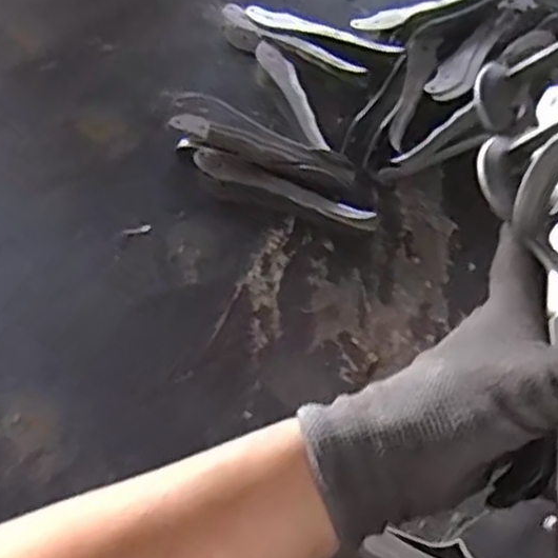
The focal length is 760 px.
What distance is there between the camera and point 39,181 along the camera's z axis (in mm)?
563

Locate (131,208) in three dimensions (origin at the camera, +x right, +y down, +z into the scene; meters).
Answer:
(-0.103, -0.048, 0.547)

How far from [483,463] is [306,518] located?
0.069 meters

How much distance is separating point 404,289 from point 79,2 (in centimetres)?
39.8

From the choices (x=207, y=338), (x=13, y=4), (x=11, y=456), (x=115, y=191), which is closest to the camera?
(x=11, y=456)

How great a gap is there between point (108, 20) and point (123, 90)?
3.51 inches

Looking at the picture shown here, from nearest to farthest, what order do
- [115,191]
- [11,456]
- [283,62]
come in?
1. [11,456]
2. [115,191]
3. [283,62]

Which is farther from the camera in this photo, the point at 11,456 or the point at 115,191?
the point at 115,191

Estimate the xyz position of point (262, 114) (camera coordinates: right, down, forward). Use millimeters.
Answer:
(-12, -125, 602)

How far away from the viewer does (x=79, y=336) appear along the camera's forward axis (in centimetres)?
48.6

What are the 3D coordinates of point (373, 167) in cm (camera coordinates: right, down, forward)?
(6.8, -7.9, 55.7)

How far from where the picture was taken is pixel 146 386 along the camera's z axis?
46.6 centimetres

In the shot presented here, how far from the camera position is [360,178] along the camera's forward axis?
1.811 feet

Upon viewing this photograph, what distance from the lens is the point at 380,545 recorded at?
1.246 ft

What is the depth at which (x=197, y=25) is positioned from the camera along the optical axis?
68.3 cm

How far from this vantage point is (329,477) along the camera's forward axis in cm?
26.4

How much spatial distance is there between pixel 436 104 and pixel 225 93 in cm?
16.8

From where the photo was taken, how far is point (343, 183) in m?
0.546

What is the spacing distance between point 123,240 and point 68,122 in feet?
0.410

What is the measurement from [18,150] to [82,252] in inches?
4.37

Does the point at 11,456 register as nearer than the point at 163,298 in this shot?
Yes

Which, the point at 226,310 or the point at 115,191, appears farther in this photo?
the point at 115,191

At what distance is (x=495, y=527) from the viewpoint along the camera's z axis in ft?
1.308
